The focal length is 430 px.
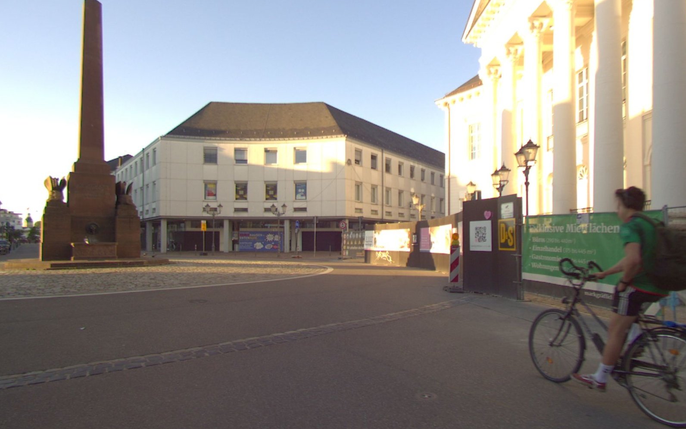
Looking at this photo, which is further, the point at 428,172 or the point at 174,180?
the point at 428,172

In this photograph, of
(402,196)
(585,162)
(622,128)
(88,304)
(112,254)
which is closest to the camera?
(88,304)

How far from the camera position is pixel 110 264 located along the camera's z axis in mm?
16784

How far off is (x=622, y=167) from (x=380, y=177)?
114 feet

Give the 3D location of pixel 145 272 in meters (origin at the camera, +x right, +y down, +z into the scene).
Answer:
(-7.17, 2.06, 15.47)

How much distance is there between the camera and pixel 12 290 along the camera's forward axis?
10711 mm

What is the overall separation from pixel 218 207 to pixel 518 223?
30.6m

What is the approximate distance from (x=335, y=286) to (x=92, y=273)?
892cm

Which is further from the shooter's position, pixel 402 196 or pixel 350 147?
pixel 402 196

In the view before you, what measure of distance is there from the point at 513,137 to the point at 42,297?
23.0 meters

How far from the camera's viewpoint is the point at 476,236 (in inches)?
468

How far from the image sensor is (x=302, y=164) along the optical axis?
50969 millimetres

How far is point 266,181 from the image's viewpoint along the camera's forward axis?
45313mm

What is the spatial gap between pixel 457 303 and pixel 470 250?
2.66 meters

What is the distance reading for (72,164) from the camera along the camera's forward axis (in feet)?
59.9

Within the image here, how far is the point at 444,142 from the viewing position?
3699cm

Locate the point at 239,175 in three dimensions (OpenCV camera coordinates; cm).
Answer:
(-1088, -399, 4530)

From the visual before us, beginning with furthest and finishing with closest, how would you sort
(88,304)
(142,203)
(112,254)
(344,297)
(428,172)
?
(428,172) → (142,203) → (112,254) → (344,297) → (88,304)

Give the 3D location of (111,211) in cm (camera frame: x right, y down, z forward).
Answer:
(-1022, -10, 1889)

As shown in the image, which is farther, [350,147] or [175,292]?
[350,147]

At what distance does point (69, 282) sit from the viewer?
1238 cm

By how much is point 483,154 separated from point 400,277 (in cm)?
1447

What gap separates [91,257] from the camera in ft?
57.1
